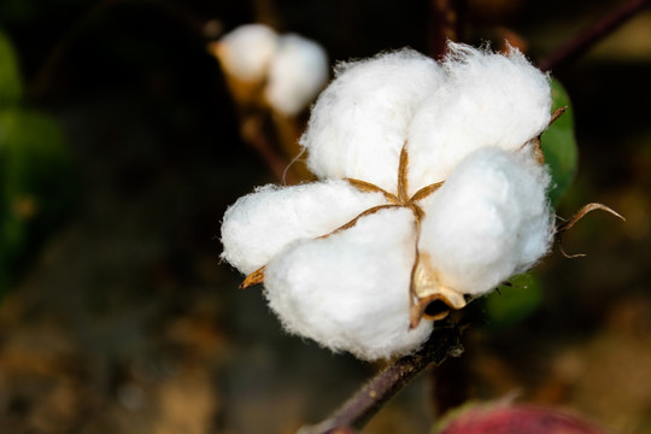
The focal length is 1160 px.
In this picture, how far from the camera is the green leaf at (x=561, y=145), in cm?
30.7 centimeters.
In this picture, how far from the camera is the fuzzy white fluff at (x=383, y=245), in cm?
23.6 centimeters.
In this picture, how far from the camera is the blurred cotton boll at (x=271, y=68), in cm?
44.3 centimeters.
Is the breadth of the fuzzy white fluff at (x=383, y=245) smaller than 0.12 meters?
Yes.
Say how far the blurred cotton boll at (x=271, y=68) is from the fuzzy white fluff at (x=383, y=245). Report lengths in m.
0.219 meters.
